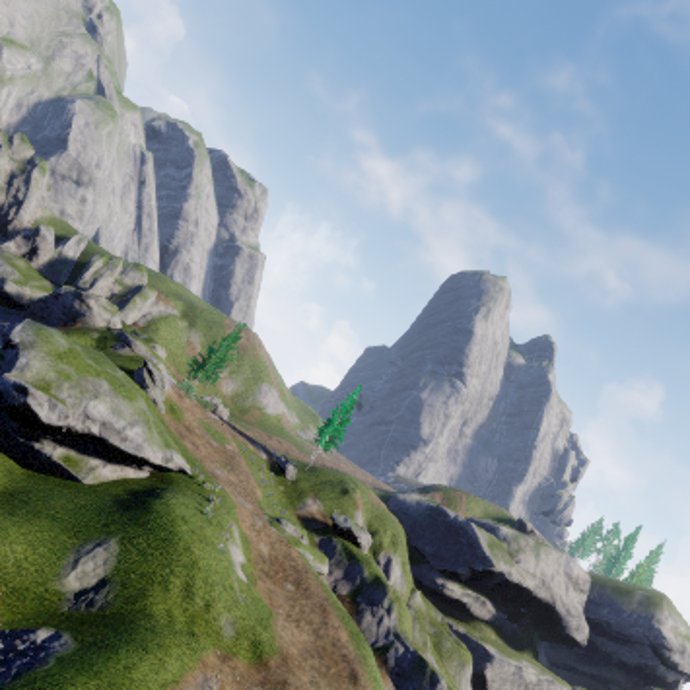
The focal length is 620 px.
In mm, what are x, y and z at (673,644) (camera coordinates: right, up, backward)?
(39282, -36078, -71180)

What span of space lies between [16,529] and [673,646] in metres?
74.6

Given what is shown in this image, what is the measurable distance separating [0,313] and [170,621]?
1805 inches

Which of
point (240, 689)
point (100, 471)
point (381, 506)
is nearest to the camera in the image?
point (240, 689)

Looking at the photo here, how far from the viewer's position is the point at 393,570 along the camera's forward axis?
2340 inches

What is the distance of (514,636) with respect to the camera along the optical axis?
6994cm

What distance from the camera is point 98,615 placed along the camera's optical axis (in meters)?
25.8

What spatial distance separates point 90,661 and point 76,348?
22.4m

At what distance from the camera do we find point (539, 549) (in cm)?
7023

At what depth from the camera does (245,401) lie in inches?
3057

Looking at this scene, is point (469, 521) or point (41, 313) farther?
point (469, 521)

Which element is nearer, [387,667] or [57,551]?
[57,551]

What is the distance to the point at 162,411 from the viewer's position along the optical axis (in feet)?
163

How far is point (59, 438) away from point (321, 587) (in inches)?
754

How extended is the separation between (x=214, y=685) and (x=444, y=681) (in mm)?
23066

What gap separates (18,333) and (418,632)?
40694mm

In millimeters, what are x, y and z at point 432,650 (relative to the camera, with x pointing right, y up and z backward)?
(8138, -28692, -55110)

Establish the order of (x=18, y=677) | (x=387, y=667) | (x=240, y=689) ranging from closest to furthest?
1. (x=18, y=677)
2. (x=240, y=689)
3. (x=387, y=667)

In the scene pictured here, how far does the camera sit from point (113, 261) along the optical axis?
7306 cm

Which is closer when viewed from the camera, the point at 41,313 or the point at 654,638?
the point at 41,313

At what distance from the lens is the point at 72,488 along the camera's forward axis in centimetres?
3376

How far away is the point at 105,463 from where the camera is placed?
3737cm

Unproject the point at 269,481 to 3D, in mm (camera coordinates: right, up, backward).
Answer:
(-7088, -12868, -56348)
